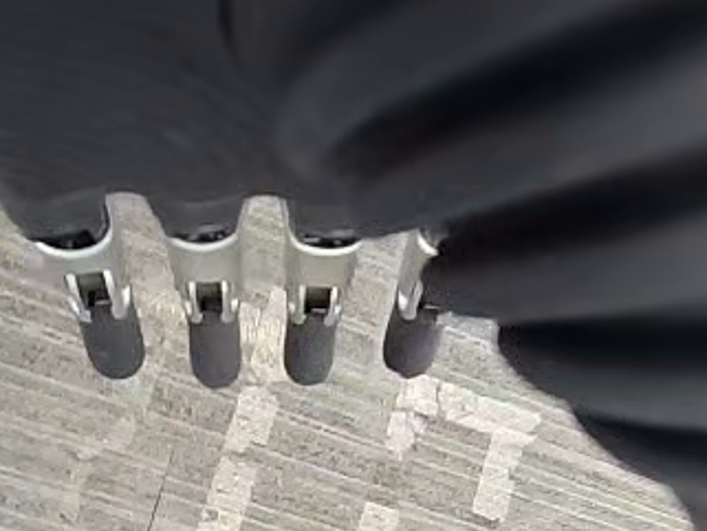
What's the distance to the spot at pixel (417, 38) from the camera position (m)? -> It's 0.059 m away.
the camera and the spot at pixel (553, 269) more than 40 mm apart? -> Yes.
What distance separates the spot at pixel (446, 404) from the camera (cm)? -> Close to 73.7 cm.
